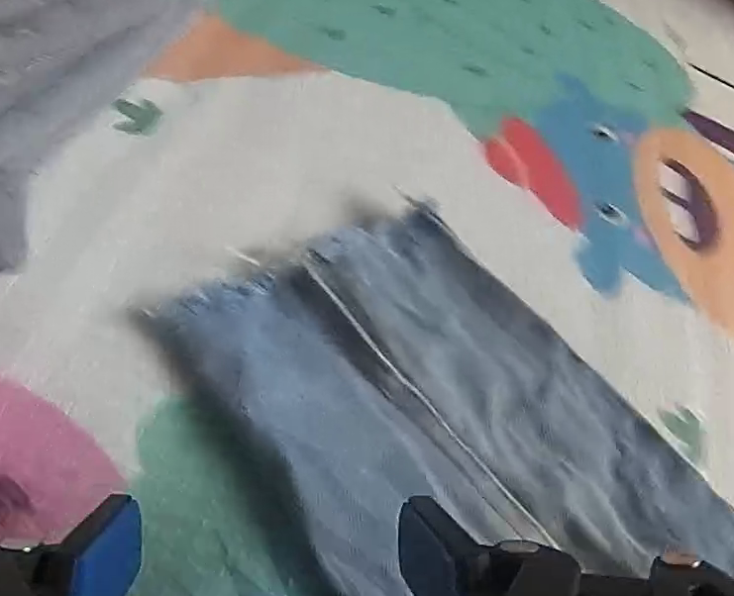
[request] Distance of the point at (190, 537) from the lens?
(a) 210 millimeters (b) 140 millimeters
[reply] a
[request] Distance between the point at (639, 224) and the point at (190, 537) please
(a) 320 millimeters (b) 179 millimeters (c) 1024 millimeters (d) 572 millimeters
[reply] a
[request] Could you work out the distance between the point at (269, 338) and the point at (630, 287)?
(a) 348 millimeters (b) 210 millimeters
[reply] b
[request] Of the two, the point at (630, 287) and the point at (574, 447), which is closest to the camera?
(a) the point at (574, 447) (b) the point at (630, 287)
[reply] a
